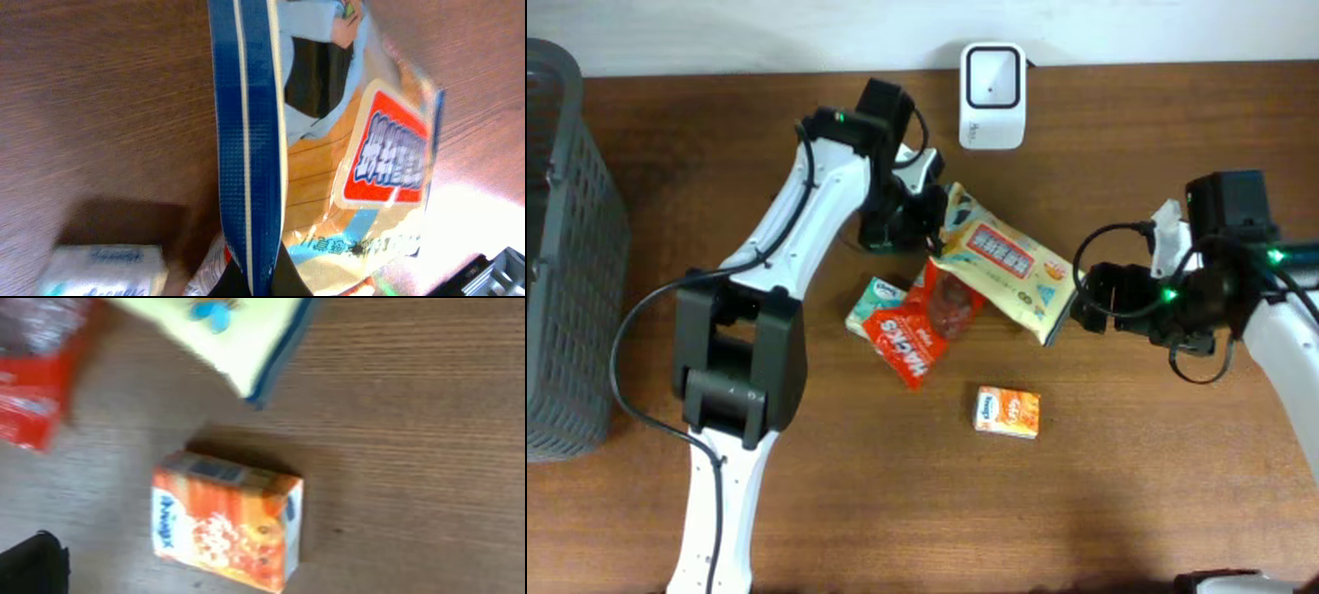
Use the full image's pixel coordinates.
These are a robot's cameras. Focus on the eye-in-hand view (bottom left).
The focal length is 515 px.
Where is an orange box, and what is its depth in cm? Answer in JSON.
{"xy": [228, 522], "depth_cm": 24.2}
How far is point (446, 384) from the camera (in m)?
0.219
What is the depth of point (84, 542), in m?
0.328
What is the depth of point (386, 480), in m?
0.240
